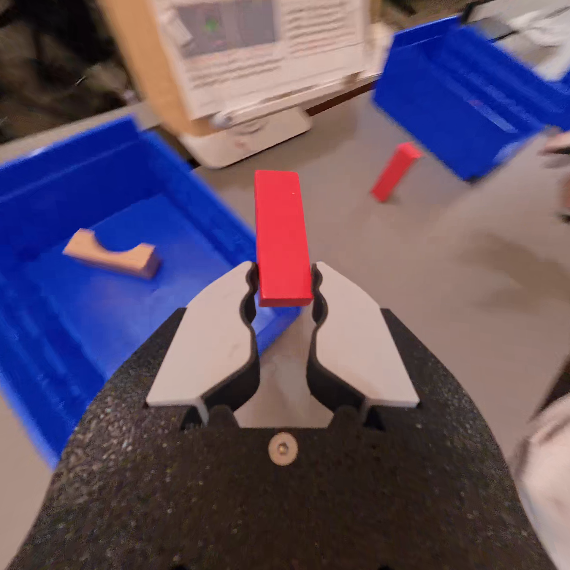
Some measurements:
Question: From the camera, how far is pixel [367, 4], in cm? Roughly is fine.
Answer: roughly 32 centimetres

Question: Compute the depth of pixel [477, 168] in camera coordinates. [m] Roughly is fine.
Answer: roughly 0.42 metres

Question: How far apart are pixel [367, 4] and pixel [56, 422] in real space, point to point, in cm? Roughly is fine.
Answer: roughly 57 centimetres

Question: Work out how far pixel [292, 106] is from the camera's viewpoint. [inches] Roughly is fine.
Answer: roughly 13 inches

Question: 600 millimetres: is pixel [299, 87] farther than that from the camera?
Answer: no

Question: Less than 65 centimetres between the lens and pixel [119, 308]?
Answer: yes

